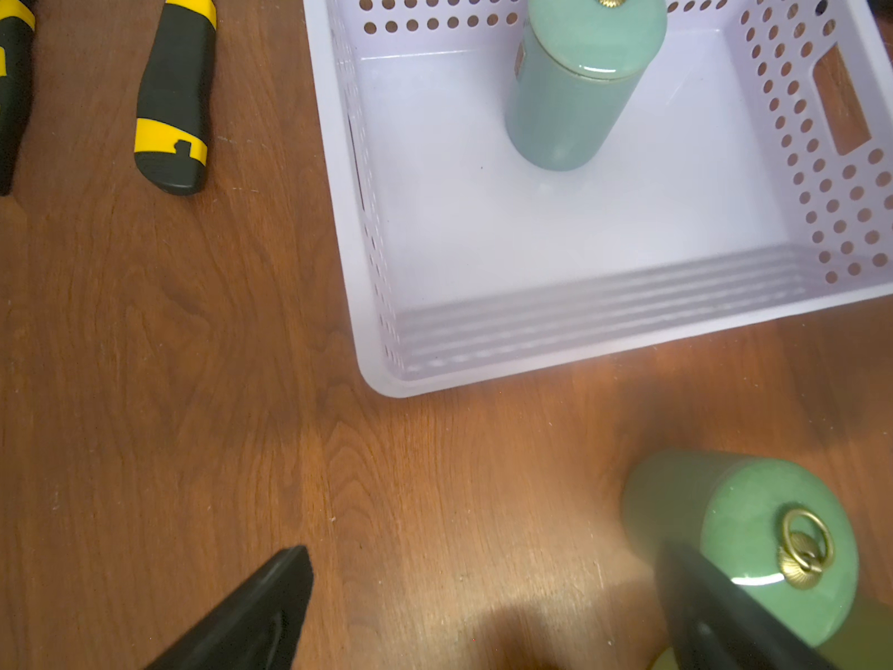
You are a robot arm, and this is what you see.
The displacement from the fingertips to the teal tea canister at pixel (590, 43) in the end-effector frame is 5 cm right, 13 cm up and 18 cm forward.
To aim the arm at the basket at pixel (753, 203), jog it 21 cm right and 5 cm up.
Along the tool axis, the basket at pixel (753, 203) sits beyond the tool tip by 25 cm.
